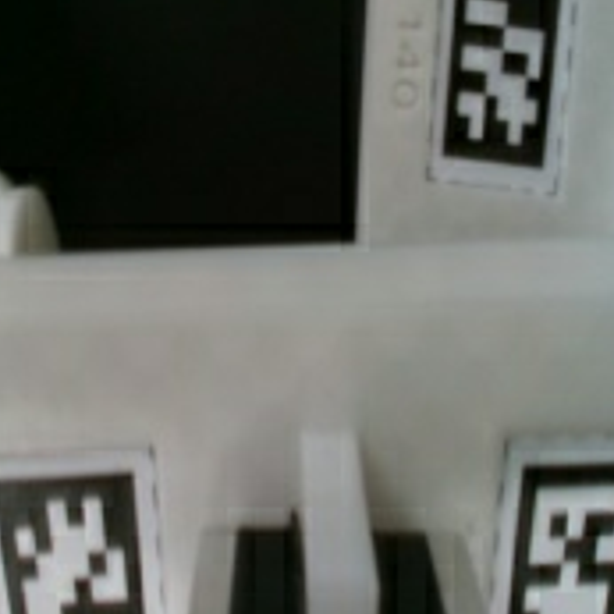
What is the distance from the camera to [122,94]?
121mm

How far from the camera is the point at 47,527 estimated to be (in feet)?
0.245

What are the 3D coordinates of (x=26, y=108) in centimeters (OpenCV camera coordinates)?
(-6.2, -2.5, 12.1)

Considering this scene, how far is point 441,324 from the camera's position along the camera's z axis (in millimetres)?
71

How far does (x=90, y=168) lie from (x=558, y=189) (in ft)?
0.325

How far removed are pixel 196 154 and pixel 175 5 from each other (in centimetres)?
1.8

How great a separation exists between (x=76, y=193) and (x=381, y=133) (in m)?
0.069

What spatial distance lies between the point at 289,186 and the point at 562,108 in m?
0.056

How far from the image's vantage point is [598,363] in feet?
0.240

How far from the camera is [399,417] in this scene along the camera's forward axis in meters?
0.074

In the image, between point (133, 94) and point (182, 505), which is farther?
point (133, 94)

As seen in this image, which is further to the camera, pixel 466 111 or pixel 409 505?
pixel 466 111

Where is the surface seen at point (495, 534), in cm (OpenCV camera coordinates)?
(2.5, 1.7, 7.8)

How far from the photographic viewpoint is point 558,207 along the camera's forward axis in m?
0.113

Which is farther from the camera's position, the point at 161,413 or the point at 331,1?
the point at 331,1

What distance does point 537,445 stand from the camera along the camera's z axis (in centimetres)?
7.5

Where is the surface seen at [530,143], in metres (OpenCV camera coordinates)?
(0.043, -0.018, 0.110)

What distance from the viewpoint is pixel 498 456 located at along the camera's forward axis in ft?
0.247

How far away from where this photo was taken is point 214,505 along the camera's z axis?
0.075 metres

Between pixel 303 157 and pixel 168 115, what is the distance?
3.0 centimetres
